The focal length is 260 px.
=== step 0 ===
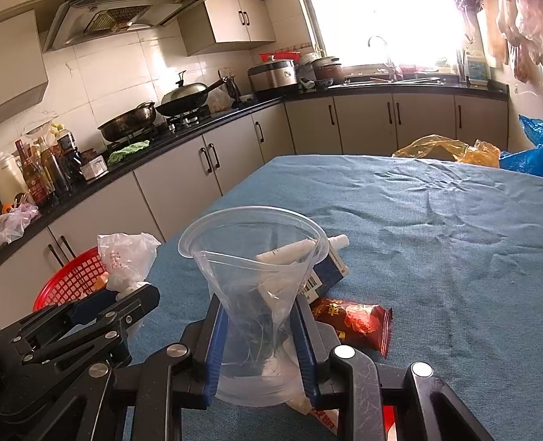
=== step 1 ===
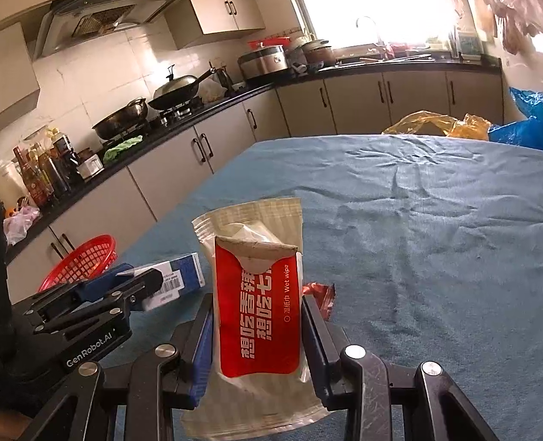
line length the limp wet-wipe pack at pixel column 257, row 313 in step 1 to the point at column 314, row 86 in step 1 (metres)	1.66
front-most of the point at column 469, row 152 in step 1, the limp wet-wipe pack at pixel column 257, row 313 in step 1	limp wet-wipe pack at pixel column 257, row 313 in step 1
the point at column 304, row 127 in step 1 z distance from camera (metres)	1.70
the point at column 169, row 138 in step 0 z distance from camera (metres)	1.05
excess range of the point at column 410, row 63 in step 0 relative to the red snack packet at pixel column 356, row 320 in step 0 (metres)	1.30
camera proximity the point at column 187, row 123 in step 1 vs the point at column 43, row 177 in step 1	point at column 43, row 177 in step 1
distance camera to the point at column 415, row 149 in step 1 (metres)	0.38
